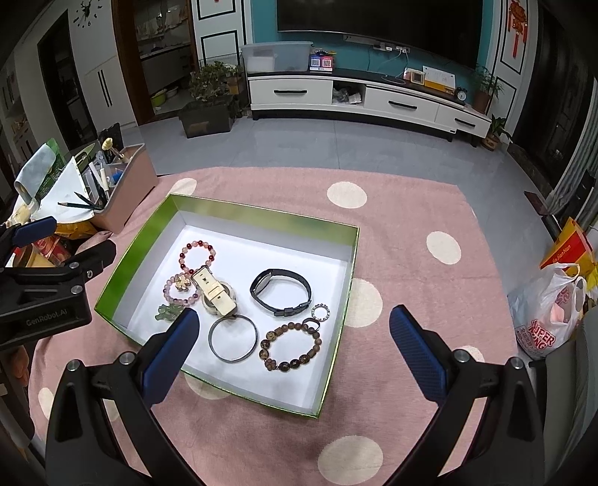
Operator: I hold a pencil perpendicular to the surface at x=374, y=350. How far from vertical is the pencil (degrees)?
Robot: 0
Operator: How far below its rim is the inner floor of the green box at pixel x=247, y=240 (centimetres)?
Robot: 6.7
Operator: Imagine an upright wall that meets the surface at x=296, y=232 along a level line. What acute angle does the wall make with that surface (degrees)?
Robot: 3
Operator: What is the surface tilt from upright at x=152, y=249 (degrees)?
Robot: 2
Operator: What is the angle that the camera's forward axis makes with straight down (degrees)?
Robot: 37
